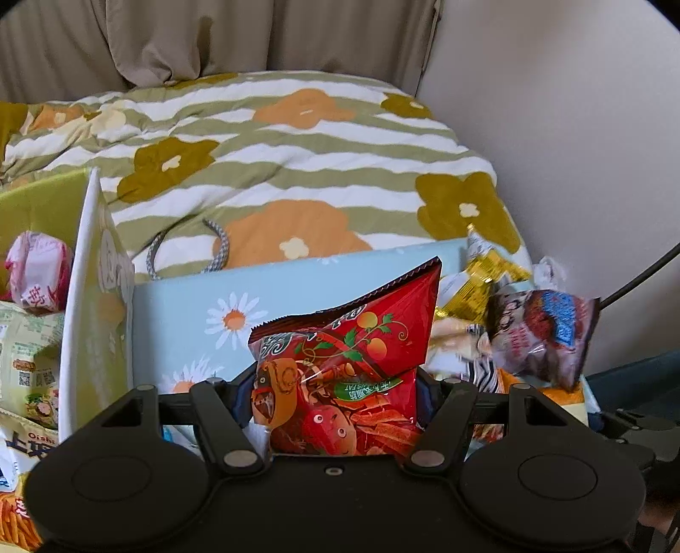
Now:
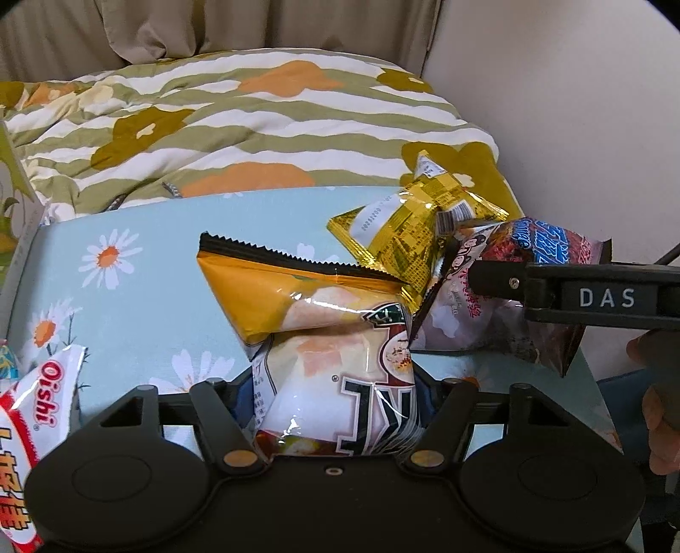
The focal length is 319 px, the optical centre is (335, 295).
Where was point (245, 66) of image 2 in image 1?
[258, 94]
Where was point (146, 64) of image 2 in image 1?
[156, 88]
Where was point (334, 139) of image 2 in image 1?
[355, 174]
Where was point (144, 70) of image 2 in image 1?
[154, 95]
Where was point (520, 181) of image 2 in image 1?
[514, 200]
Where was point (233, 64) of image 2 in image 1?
[245, 91]
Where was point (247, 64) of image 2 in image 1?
[260, 92]
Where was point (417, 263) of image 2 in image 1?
[478, 318]
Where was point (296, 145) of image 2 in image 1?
[322, 180]
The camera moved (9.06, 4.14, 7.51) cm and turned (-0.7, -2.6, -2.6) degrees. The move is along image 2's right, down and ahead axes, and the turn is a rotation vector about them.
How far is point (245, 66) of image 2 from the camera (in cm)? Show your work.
Match in image 1: (258, 94)
Lens distortion: too large to triangulate
Depth by eye ≈ 70.1 cm
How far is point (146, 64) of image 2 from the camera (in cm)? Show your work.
Match in image 1: (156, 88)
Lens distortion: too large to triangulate
Depth by eye ≈ 66.5 cm
